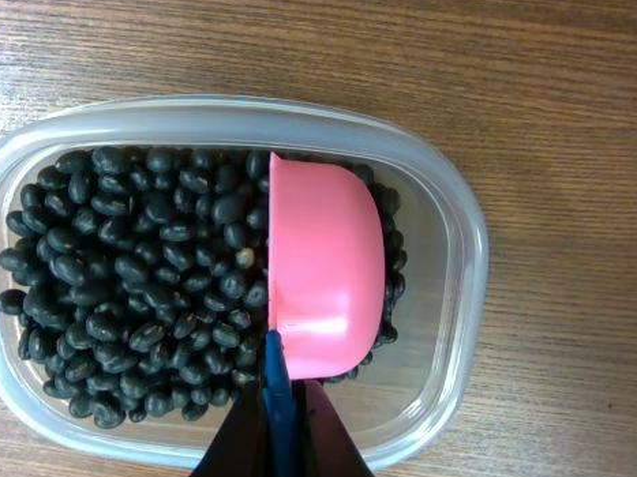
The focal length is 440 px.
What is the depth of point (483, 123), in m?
0.187
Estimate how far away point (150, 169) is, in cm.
14.4
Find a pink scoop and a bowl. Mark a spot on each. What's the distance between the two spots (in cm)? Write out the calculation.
Pink scoop: at (326, 263), depth ≈ 12.1 cm
Bowl: at (393, 390), depth ≈ 22.3 cm
Offset across the image ≈ 8.2 cm
Depth offset = 22.3 − 12.1 = 10.2 cm
Total distance = √(offset across the image² + depth offset²) = √(8.2² + 10.2²) = 13.1 cm
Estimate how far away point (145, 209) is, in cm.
14.5
